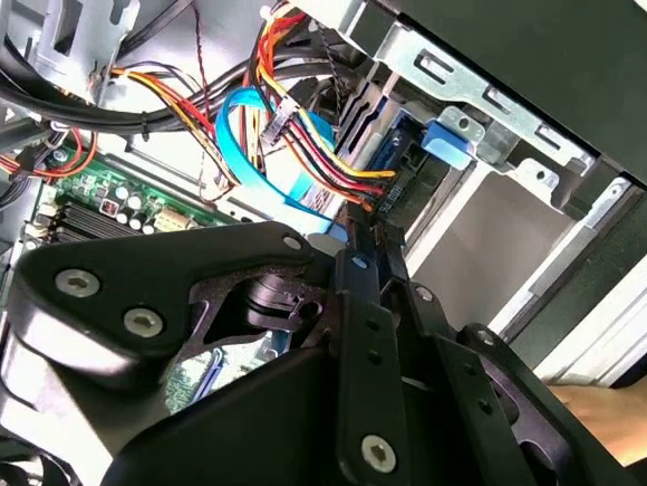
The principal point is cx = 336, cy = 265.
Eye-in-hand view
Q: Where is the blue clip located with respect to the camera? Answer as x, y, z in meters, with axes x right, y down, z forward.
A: (0.036, -0.043, 0.150)
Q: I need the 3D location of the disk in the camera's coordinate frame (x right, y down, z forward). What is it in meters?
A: (0.022, -0.045, 0.161)
